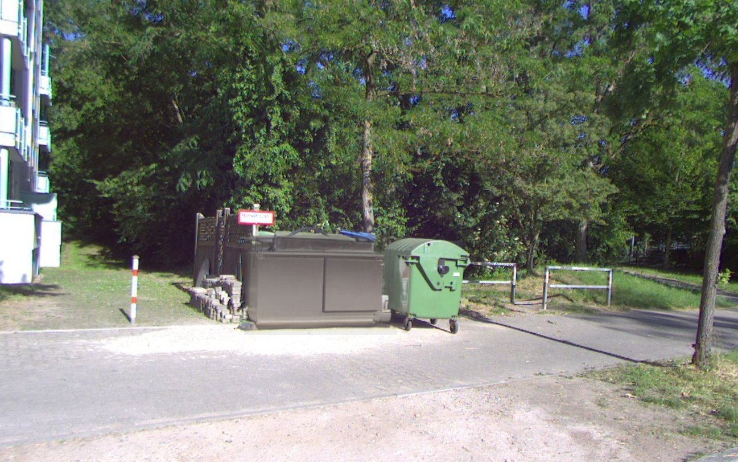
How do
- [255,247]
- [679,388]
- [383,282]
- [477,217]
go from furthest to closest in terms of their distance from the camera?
1. [477,217]
2. [383,282]
3. [255,247]
4. [679,388]

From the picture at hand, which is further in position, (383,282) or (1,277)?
(1,277)

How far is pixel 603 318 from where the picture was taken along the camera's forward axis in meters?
11.7

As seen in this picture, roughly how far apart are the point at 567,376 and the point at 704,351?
209cm

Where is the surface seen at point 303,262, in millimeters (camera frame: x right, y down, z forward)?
(-1040, 485, 8810)

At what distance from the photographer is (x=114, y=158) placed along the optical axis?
22.7 metres

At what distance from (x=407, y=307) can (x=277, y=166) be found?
18.1 feet

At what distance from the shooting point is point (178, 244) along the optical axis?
21.7m

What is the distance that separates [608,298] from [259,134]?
10230 millimetres

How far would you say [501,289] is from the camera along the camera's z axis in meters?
16.5

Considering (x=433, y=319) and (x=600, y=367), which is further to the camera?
(x=433, y=319)

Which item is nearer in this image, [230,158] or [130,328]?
[130,328]

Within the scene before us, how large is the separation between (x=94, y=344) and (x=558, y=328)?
7.52 meters

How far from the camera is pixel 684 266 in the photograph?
29360 millimetres

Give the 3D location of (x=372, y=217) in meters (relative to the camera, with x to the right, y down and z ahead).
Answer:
(0.08, -0.34, 15.60)

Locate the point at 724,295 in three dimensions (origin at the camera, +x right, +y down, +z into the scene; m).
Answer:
(11.64, 2.07, 18.87)

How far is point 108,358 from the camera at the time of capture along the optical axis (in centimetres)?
579

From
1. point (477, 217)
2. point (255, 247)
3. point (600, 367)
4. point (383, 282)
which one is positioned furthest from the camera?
point (477, 217)

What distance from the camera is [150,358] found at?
5.97 meters

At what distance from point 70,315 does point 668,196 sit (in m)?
29.2

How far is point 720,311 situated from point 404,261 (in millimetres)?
10398

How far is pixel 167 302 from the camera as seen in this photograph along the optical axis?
400 inches

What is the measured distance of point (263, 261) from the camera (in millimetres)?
8068
